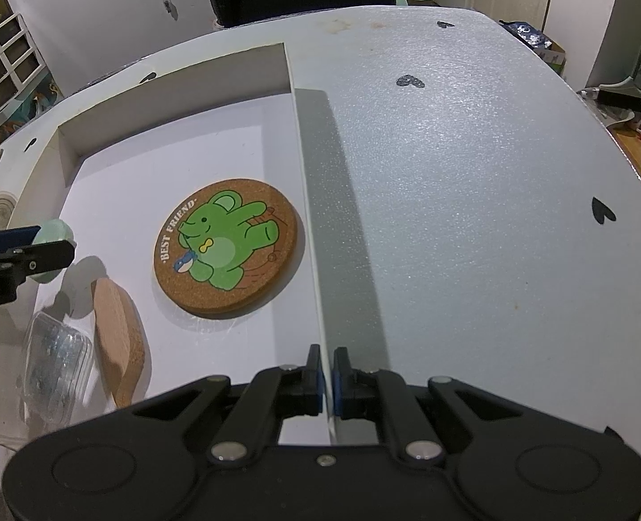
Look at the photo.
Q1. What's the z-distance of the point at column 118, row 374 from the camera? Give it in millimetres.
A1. about 157 mm

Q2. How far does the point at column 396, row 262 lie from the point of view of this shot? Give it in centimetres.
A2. about 18.8 cm

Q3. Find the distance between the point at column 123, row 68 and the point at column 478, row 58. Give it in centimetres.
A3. about 53.1 cm

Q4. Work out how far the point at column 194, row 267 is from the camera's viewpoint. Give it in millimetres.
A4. about 191 mm

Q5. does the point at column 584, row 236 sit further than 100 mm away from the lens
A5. yes

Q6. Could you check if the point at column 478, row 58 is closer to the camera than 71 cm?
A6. yes

